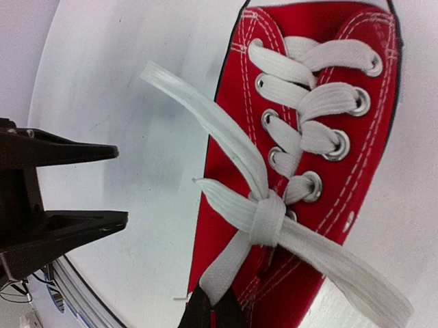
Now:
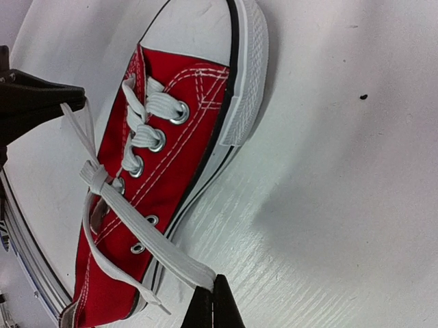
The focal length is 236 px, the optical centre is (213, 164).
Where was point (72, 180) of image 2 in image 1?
[147, 215]
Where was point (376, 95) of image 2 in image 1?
out of view
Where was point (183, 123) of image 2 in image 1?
[378, 74]
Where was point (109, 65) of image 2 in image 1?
[176, 65]
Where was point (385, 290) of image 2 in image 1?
out of view
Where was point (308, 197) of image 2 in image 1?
out of view
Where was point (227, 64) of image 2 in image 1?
[389, 11]
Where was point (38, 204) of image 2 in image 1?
[97, 255]
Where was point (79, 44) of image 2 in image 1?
[123, 57]
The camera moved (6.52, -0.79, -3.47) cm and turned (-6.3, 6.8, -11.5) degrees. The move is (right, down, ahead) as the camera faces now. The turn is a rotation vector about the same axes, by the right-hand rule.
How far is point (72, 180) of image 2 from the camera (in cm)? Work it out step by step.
Match in image 1: (147, 215)
Lens distortion: too large to triangulate
Estimated depth ≈ 21.3 cm
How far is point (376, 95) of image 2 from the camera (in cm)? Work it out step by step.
Match in image 1: out of view, so can't triangulate
Estimated depth ≈ 10.0 cm
